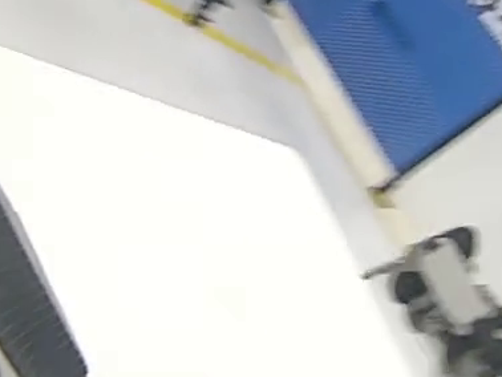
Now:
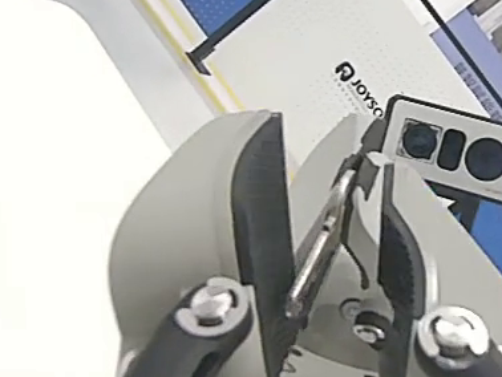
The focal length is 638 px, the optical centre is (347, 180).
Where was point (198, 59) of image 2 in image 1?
[384, 193]
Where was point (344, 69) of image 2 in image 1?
out of view
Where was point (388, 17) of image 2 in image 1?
out of view
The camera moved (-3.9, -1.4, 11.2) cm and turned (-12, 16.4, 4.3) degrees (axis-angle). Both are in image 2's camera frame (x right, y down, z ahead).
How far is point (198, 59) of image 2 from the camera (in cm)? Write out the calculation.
In image 1: (384, 193)
Lens distortion: small
Corrected for the turn = (384, 193) rotated by (12, -16.4, -4.3) degrees = (193, 60)
Parallax in x = 193 - 198 = -5 px, too small to triangulate
Estimated depth ~ 316.7 cm
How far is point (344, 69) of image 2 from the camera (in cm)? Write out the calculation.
In image 1: out of view, so can't triangulate
Estimated depth ~ 305.6 cm
